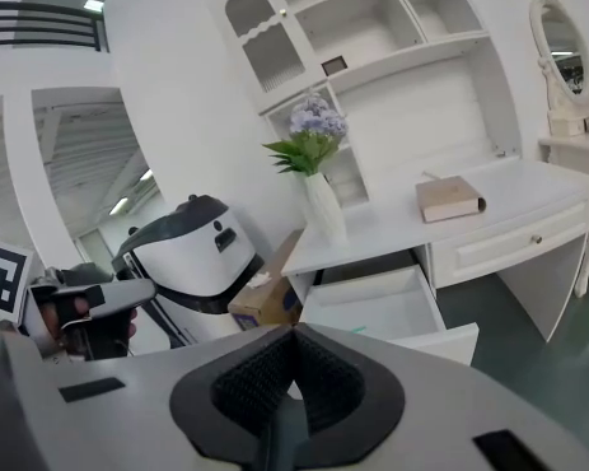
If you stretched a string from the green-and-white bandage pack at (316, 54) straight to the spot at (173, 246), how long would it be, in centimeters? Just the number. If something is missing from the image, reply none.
none

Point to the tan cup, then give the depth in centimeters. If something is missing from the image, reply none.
none

Where in the image do you see the open drawer, and how far from the camera (in centimeters)? If something is missing from the image, reply none.
(384, 307), 50.9 cm

Can you measure the spot at (402, 99) to the spot at (316, 154), in centimeters? Just the number.
67.3

Let me know the depth of the spot at (470, 229). Give it in centimeters. Just the number.
34.4

